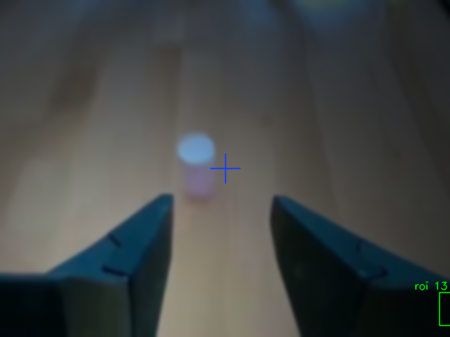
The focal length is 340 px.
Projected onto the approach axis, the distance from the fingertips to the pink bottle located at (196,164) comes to 5 inches.
